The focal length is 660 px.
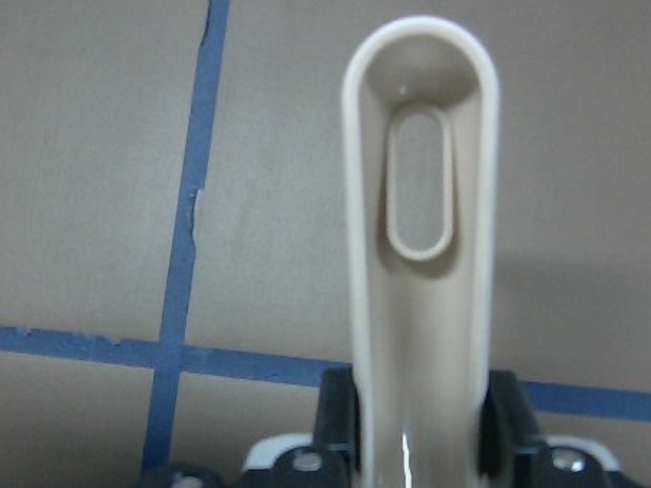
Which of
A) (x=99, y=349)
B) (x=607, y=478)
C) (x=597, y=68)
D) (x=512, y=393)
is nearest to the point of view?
(x=607, y=478)

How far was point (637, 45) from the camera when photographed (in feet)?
0.799

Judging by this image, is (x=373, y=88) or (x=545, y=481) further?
(x=373, y=88)

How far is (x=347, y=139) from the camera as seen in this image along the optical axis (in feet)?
0.461

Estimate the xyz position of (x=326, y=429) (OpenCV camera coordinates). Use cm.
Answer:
(0.0, 3.4, 12.1)

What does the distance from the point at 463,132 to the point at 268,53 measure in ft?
0.466

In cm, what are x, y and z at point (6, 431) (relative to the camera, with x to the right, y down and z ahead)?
(-12.6, 7.4, 26.9)

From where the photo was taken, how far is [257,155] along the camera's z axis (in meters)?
0.268

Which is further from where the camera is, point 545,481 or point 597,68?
point 597,68

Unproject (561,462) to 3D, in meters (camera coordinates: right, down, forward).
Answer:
(0.037, 0.035, 0.102)

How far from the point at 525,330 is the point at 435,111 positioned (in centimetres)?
10.1

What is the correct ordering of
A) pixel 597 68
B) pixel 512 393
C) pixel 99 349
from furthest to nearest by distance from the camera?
pixel 99 349
pixel 597 68
pixel 512 393

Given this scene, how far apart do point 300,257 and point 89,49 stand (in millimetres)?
133

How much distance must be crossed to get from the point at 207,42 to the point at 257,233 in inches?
3.36

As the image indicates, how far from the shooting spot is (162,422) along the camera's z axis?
255 mm

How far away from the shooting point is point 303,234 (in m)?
0.257

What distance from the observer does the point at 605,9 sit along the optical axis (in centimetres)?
24.9

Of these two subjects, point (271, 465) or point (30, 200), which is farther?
point (30, 200)

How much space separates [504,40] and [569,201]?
0.069m

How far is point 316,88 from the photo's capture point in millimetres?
269

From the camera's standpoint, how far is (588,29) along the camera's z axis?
249 millimetres

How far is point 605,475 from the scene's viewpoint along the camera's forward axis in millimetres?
98

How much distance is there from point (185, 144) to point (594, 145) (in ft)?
0.526
